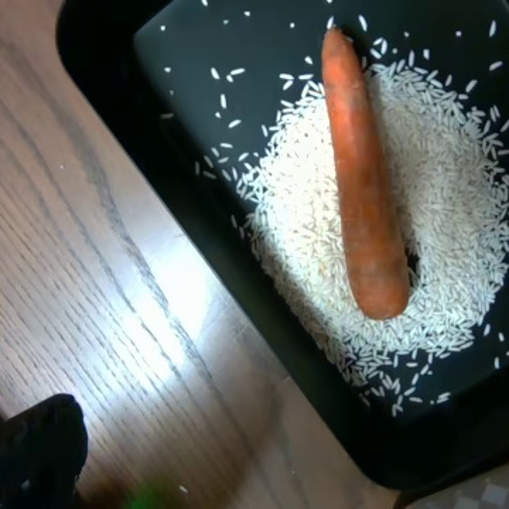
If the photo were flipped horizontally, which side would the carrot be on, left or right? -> left
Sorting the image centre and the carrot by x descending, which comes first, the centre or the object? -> the object
